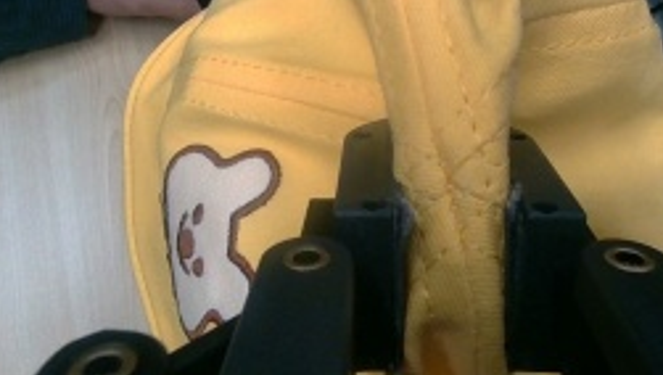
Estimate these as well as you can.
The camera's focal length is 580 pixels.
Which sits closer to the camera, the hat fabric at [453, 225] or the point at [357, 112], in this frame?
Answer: hat fabric at [453, 225]
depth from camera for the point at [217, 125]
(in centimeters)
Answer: 13.0
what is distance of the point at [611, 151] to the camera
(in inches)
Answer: 5.5
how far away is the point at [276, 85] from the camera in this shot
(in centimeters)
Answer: 12.6
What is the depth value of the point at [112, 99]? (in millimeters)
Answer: 449
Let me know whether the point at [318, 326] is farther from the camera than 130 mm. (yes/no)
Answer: No.
